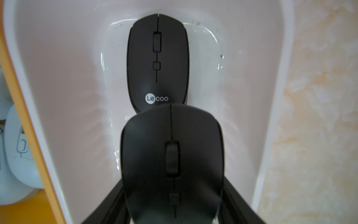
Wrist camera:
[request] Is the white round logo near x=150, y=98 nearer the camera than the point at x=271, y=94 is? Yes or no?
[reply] No.
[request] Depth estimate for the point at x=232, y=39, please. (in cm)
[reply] 11.7cm.
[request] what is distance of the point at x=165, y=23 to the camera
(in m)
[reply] 0.107m.
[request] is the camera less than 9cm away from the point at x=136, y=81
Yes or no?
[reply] No.
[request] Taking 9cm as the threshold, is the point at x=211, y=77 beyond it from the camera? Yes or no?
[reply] Yes.
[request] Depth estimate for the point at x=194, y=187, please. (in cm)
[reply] 6.1cm.
